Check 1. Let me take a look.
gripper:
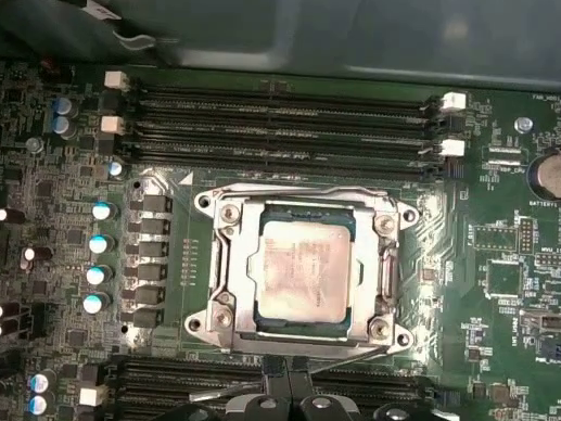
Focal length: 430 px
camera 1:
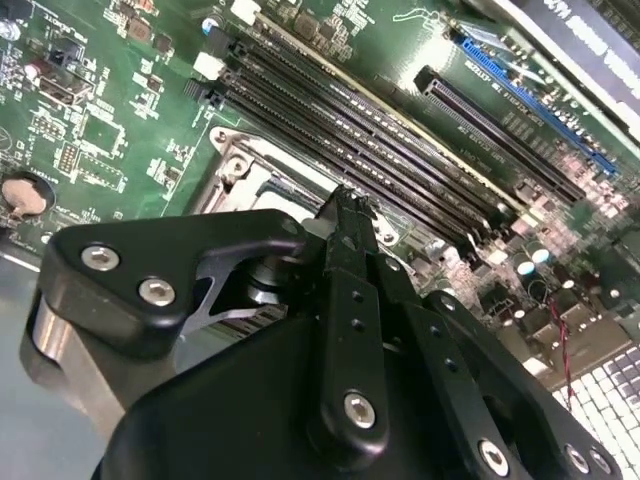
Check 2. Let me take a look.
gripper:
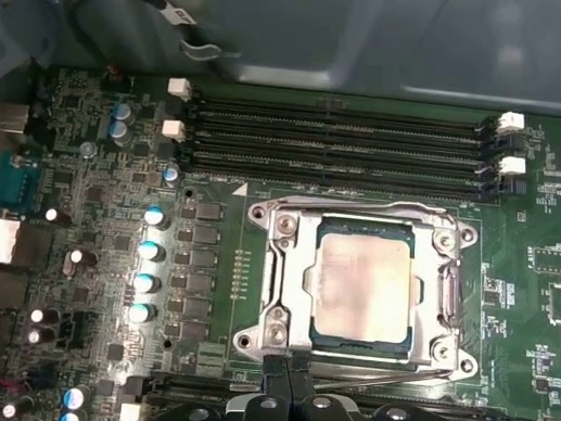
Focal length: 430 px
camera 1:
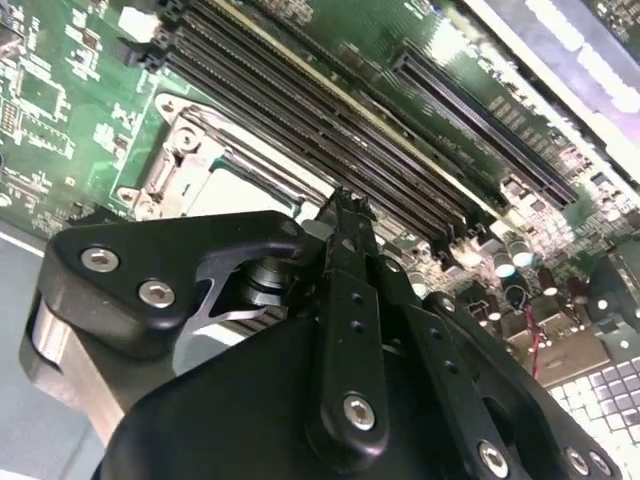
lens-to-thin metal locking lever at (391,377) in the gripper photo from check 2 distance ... 7.1 inches
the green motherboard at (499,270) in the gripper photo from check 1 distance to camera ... 7.9 inches
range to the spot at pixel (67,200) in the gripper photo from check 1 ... 7.6 inches
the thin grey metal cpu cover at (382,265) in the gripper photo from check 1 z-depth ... 7.6 inches
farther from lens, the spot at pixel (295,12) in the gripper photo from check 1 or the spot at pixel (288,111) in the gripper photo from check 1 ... the spot at pixel (288,111) in the gripper photo from check 1
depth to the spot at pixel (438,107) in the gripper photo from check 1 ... 7.5 inches
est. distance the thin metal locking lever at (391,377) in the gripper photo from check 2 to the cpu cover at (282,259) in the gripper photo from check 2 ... 2.6 inches
